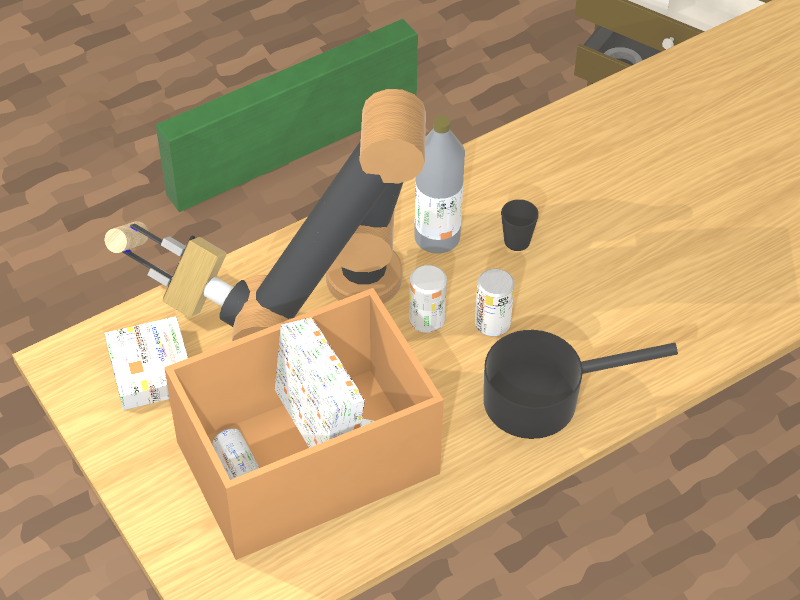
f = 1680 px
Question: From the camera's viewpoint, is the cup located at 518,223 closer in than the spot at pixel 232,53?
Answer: Yep

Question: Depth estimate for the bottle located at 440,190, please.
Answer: 305 cm

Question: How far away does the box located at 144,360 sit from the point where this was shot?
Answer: 297 cm

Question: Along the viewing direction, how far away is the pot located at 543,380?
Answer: 300 cm

